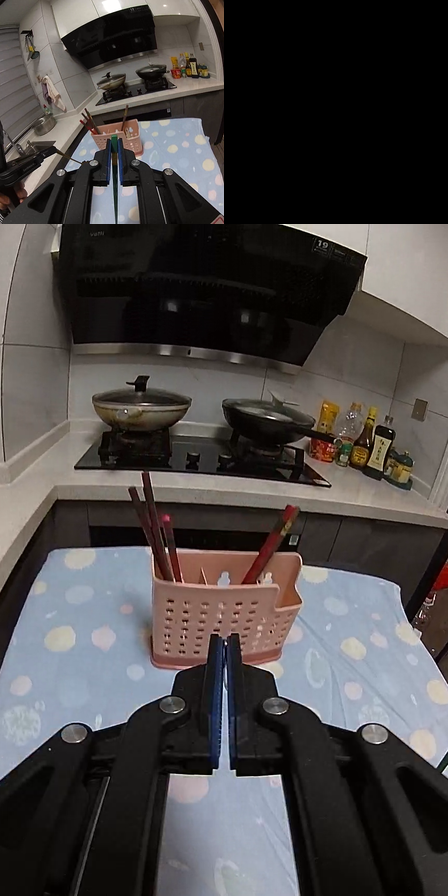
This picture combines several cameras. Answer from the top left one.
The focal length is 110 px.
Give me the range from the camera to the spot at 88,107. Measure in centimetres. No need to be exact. 105 centimetres
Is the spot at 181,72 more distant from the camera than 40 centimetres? yep
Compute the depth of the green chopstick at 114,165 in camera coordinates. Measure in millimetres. 110 millimetres
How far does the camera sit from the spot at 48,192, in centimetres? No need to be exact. 4 centimetres
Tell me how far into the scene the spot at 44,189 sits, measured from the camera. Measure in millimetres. 40 millimetres
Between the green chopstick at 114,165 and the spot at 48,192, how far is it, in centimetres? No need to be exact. 8 centimetres
